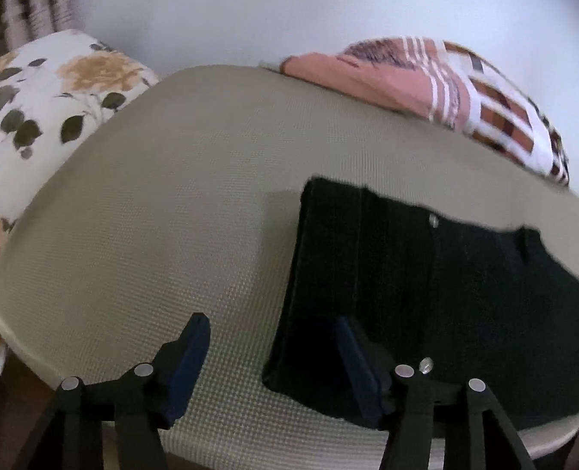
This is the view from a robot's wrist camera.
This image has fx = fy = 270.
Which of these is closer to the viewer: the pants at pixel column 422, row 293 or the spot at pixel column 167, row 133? the pants at pixel column 422, row 293
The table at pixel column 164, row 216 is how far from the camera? about 0.227 m
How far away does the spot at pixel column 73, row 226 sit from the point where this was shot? about 0.210 m
